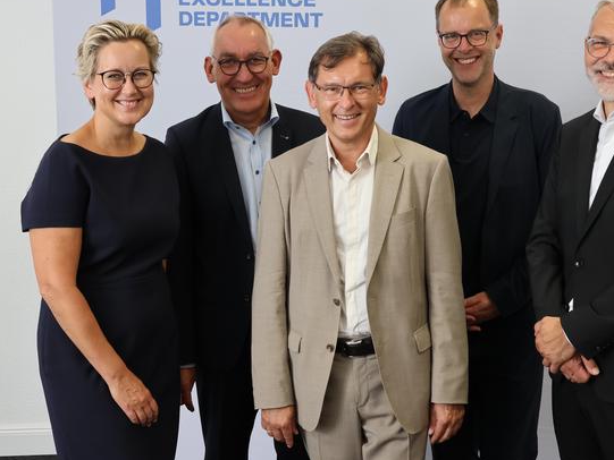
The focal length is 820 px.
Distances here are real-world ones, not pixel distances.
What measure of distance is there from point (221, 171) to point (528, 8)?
1547 millimetres

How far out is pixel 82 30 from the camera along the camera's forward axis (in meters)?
3.90

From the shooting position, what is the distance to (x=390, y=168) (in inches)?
88.5

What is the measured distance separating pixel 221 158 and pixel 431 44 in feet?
4.15

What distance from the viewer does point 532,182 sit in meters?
2.77

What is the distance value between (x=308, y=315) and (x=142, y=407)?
21.2 inches

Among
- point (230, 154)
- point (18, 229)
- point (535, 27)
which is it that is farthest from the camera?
point (18, 229)

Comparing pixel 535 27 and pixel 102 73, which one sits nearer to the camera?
pixel 102 73

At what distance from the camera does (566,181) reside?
2.40m

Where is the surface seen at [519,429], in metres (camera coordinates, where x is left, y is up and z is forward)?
(-0.75, -0.71, 2.88)

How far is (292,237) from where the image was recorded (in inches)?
91.2

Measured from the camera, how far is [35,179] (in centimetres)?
229

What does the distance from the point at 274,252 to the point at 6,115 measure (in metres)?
2.63

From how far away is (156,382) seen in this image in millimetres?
2452

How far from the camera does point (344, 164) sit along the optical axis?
231 centimetres

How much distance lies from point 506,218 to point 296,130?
2.56ft

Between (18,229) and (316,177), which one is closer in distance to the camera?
(316,177)

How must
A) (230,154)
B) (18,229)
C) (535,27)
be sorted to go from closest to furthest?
(230,154) < (535,27) < (18,229)

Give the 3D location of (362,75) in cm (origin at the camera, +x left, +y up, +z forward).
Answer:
(-15, 41, 220)

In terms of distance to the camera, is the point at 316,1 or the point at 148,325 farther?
the point at 316,1

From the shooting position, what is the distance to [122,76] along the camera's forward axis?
230cm

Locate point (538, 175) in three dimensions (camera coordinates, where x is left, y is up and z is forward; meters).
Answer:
(-0.79, 0.19, 2.79)

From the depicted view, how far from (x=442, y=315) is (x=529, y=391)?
32.6 inches
